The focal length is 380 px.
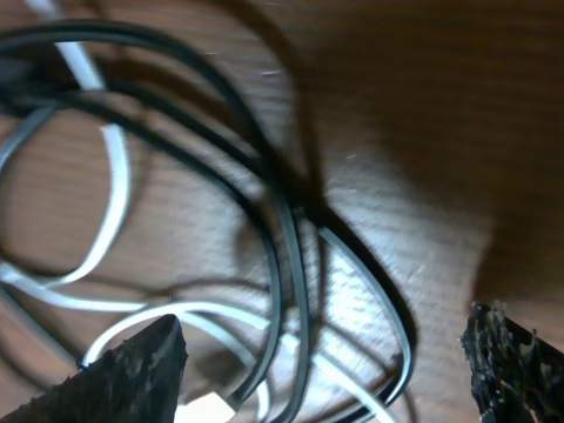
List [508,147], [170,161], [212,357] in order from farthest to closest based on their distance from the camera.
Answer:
[212,357] > [170,161] > [508,147]

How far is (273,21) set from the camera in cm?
8.5

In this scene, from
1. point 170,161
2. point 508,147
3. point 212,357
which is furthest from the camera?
point 212,357

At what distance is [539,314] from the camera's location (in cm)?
9.3

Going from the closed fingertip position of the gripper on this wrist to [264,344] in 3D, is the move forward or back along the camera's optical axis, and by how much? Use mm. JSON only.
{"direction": "forward", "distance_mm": 28}

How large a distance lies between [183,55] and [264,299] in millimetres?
70

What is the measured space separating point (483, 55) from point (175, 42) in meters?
0.07

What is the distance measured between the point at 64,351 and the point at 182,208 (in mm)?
89

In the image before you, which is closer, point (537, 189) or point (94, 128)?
point (537, 189)

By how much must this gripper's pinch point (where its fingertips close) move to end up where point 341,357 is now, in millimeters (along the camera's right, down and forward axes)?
(10, 11, 22)

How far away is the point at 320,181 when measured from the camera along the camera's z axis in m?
0.10

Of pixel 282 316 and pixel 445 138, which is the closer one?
pixel 445 138

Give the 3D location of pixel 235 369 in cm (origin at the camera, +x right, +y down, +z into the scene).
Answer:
(-1.5, 5.4, 13.1)

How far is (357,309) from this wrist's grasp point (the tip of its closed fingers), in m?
0.02

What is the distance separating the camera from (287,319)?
11.7 centimetres

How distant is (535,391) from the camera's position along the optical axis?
0.207 feet

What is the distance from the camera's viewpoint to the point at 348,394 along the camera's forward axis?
0.401ft

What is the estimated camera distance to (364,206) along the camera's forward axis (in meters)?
0.10

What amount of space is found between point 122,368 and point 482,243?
8.3cm

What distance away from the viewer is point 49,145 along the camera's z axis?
0.12 m

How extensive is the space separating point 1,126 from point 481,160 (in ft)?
0.44

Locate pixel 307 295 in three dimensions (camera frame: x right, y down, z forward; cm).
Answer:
(0.8, 2.4, 11.0)

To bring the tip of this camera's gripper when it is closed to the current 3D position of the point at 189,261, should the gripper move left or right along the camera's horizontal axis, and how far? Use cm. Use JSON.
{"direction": "left", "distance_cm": 3.6}

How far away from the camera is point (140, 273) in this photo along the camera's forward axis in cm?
12.6

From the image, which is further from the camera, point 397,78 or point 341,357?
point 341,357

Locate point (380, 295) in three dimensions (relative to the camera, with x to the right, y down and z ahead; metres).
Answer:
(0.027, 0.023, 0.103)
